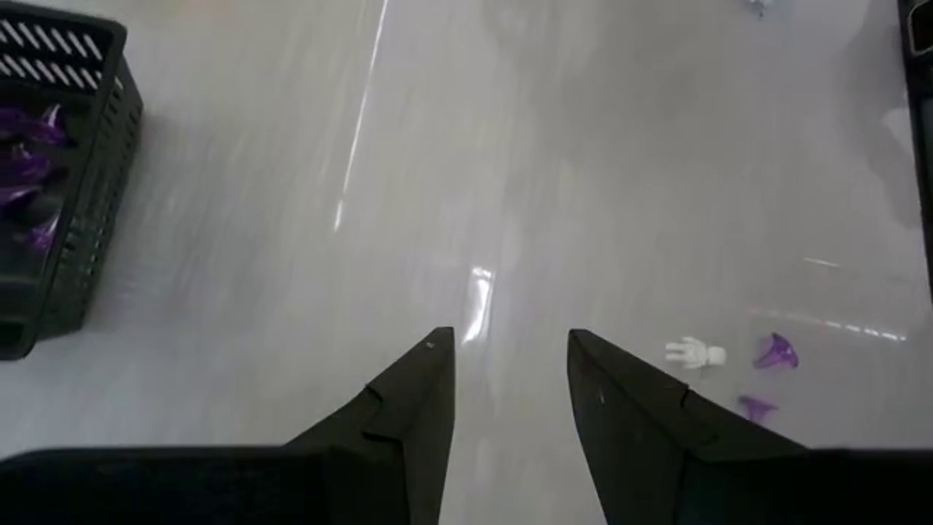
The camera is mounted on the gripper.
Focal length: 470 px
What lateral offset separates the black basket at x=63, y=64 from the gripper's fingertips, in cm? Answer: 21.7 cm to the left
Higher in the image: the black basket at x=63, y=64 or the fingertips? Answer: the black basket at x=63, y=64
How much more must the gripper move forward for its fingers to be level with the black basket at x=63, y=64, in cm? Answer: 16.1 cm
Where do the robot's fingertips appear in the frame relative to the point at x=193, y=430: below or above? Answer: above
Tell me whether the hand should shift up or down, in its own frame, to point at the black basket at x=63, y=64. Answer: up
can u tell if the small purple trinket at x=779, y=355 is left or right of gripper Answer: right
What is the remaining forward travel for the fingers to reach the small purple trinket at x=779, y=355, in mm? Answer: 163 mm
